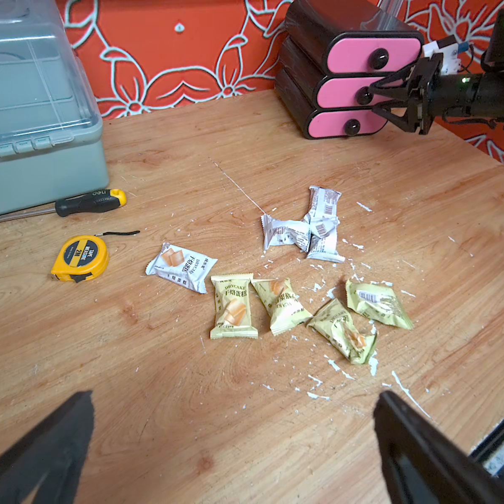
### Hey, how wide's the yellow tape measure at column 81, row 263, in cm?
6.1 cm

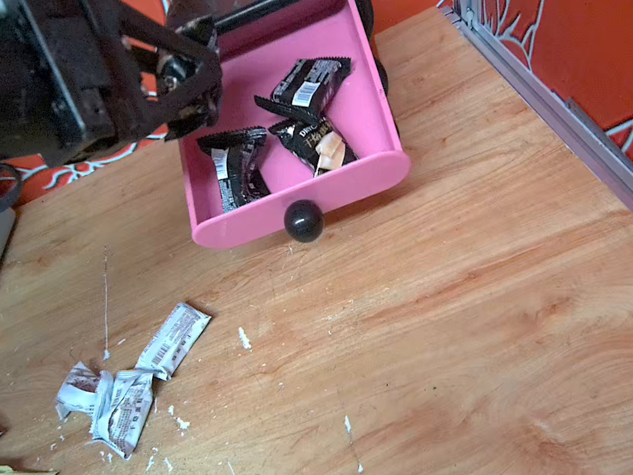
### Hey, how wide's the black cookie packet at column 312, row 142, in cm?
3.6 cm

